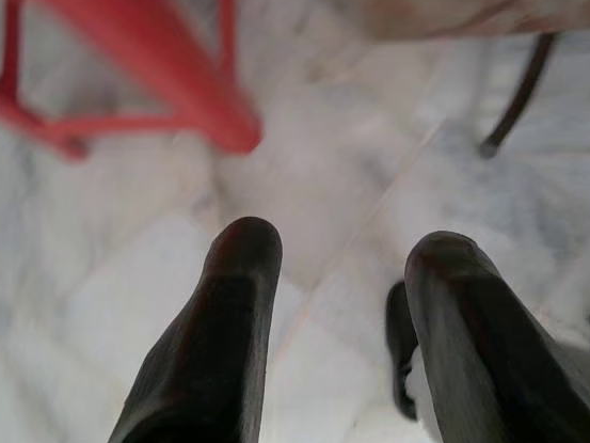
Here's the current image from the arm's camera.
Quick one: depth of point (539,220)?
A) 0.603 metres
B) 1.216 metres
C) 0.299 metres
A
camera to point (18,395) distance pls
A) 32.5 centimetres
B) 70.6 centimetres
B
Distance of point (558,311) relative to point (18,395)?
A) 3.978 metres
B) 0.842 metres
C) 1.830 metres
B
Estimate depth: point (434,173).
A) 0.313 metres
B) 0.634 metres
B
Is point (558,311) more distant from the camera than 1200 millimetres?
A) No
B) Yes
A
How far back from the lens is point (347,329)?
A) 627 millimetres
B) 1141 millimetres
A
